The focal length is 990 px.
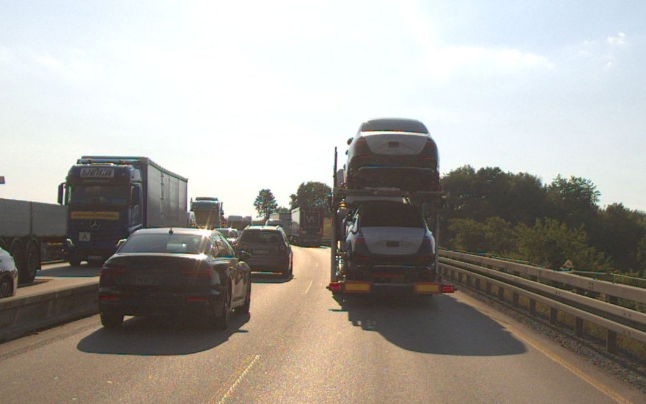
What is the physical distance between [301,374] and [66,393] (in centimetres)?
251

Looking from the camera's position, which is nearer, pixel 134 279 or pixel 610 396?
pixel 610 396

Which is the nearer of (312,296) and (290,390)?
(290,390)

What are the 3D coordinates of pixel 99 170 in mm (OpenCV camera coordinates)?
(-8232, -1115, 37252)

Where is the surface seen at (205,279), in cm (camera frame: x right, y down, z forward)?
(-159, 101, 1363)

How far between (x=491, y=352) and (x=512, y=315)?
5815 millimetres

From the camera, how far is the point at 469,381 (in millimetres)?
10072

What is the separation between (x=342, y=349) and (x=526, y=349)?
245cm

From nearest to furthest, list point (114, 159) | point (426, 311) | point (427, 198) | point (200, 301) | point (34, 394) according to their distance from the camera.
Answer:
point (34, 394)
point (200, 301)
point (426, 311)
point (427, 198)
point (114, 159)

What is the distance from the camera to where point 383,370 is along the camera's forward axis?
10.8 meters

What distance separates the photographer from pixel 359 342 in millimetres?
13482

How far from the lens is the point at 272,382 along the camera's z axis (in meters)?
9.81

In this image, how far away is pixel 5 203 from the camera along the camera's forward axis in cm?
2383

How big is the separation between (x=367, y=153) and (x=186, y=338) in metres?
6.74

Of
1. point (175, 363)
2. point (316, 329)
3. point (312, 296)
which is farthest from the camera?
point (312, 296)

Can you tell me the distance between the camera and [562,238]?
202 ft

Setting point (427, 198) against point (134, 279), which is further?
point (427, 198)

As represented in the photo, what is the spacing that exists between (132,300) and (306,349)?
8.54 ft

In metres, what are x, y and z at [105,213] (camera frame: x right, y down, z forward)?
(-7.92, 0.41, 36.93)

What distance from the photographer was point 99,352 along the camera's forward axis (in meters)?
12.0

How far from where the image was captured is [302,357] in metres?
11.8

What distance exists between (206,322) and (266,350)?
1.96m

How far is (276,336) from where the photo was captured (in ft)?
46.0
